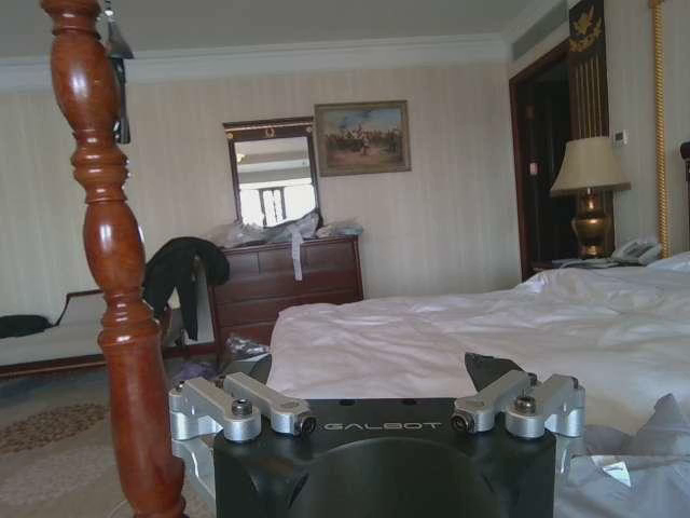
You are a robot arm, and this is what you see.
Operator: How far does the camera sit from the jacket at <636, 459>? Round it.
Robot: 0.5 m.
Operator: I'd like the distance from the camera to the spot at pixel <471, 162>. Round it.
Robot: 3.8 m.
Operator: What's the range from the camera to the spot at pixel <238, 348>? Round it.
Robot: 3.1 m.
Operator: Checking: how far is the spot at pixel <372, 166> from my camera right now? Round it.
Robot: 3.7 m.
Operator: Tell me if the spot at pixel <248, 310> is nearer to the camera than 6.9 m. True or false?
Robot: True.
Operator: The spot at pixel <286, 103>: more than 2 m from the lens or not? True or false?
Robot: True.
Operator: Compute the depth of the spot at pixel <519, 152> in camera coordinates. Round it.
Robot: 3.8 m.
